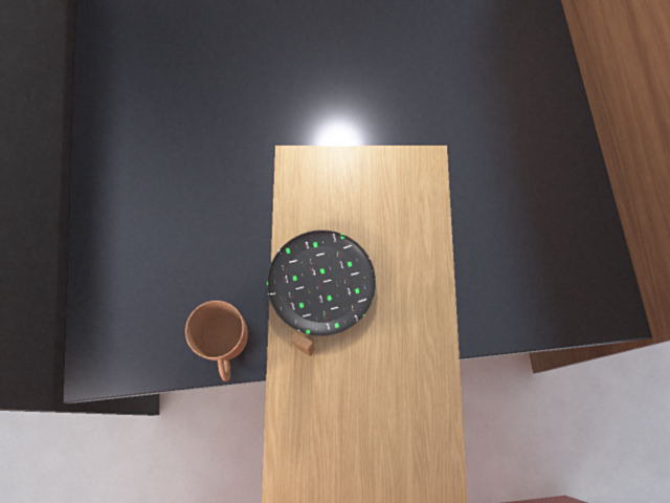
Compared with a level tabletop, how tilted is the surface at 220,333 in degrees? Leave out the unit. 0
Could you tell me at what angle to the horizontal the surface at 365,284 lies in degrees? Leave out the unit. 24
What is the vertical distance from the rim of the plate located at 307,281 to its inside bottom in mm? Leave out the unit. 18
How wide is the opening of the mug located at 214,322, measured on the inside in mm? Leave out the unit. 94
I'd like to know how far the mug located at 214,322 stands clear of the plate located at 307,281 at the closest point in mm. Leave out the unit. 57
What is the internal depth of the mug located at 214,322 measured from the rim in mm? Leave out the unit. 89
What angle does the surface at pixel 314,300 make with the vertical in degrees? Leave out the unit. 90
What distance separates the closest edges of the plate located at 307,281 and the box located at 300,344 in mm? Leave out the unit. 11
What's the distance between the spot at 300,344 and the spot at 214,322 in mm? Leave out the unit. 200
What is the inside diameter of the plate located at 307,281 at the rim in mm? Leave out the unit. 198
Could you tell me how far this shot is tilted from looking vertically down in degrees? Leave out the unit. 17
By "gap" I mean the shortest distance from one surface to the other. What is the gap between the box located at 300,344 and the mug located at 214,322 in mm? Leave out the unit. 81
